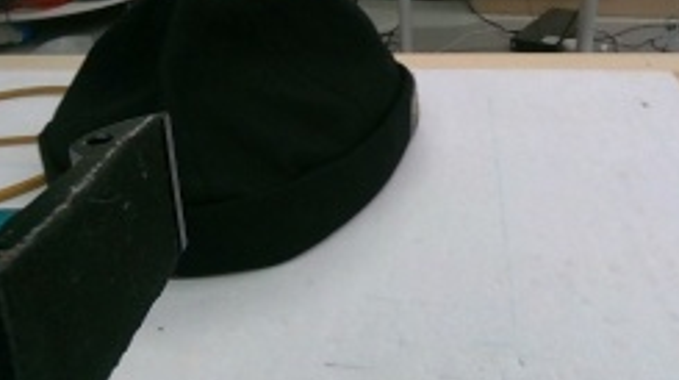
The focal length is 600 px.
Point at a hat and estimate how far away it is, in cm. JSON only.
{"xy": [248, 51], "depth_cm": 28.3}
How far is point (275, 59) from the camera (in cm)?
29.0
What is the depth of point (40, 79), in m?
0.46
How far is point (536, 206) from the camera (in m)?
0.28
